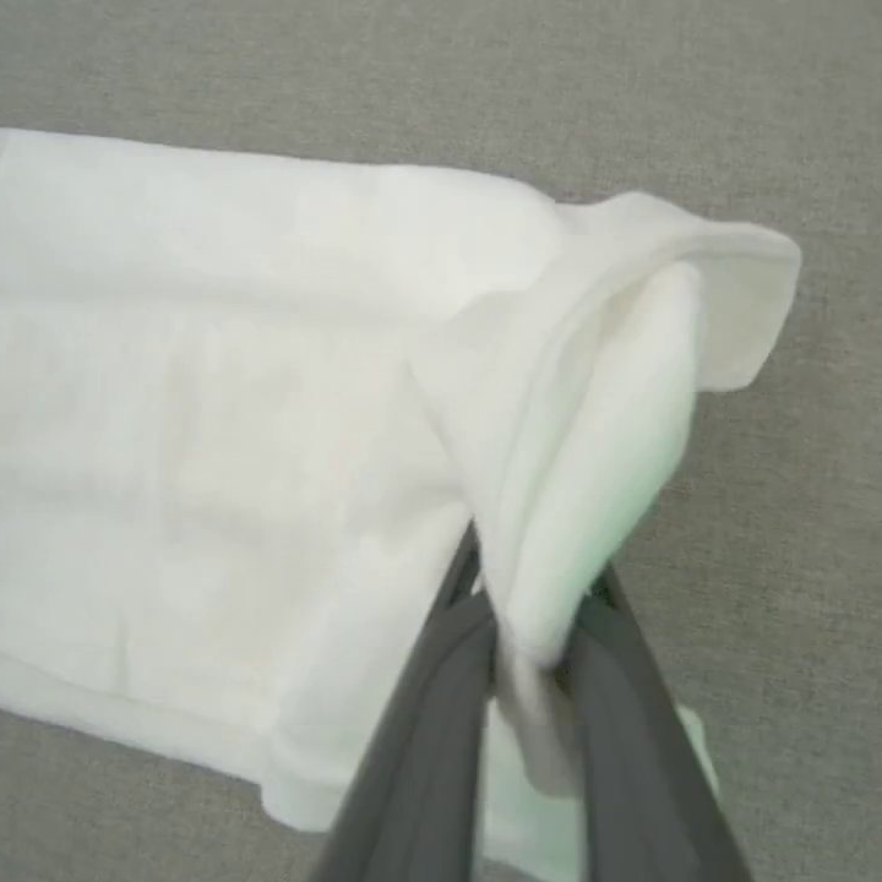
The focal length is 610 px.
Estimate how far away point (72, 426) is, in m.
0.18
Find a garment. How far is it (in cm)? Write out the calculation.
Pixel: (120, 404)
Edges: (172, 756), (298, 159)
Span in pixels = √((298 - 172)² + (756 - 159)²) = 610 px
True span ≈ 19.1 cm
Depth = focal length × true span / span in pixels = 610 × 19.1 / 610 = 19.1 cm
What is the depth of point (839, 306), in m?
0.18
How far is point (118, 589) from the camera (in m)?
0.18
